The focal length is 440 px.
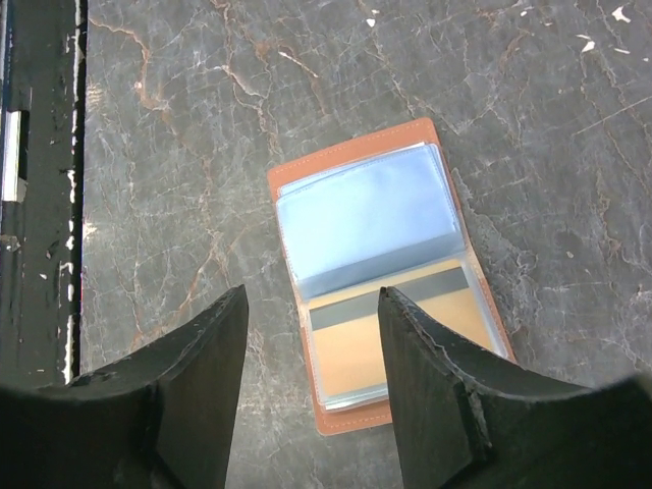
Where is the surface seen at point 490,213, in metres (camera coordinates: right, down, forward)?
(0.092, -0.017, 0.249)

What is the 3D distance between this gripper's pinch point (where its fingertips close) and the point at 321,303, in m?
0.10

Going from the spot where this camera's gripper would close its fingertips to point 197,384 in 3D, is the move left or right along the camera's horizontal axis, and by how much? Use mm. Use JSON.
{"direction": "left", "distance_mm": 21}

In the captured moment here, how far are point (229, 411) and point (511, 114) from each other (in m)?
0.23

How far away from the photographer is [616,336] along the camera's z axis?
22.7 centimetres

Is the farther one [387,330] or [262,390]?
[262,390]

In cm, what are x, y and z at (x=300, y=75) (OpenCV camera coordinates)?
(-1.7, -10.9, 28.5)

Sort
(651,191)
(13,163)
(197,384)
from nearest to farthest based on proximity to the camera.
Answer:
1. (197,384)
2. (651,191)
3. (13,163)

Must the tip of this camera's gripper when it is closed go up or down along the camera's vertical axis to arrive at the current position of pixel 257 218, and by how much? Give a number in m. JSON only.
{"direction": "up", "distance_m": 0.033}

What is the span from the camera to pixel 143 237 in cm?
28.6

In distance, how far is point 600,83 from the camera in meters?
0.25

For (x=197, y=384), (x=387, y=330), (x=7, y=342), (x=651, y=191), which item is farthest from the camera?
(x=7, y=342)

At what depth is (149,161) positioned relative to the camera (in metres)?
0.29

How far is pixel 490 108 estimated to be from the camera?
259mm

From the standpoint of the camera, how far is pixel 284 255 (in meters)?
0.27

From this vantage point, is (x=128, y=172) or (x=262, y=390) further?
(x=128, y=172)

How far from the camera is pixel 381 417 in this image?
22.5 cm

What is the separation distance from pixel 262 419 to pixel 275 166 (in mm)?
151

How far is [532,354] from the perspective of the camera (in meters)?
0.23

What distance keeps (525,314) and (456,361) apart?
0.17m

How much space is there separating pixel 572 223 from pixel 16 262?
355 millimetres

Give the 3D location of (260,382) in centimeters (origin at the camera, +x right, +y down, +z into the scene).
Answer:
(-3.8, 8.1, 25.6)

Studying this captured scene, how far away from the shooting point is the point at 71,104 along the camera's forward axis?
31.5 cm

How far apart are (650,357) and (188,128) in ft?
0.97

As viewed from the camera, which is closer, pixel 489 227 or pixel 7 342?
pixel 489 227

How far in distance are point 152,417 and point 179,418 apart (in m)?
0.01

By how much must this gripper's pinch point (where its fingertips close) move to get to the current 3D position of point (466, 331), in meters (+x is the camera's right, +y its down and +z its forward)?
(0.076, 0.027, 0.075)
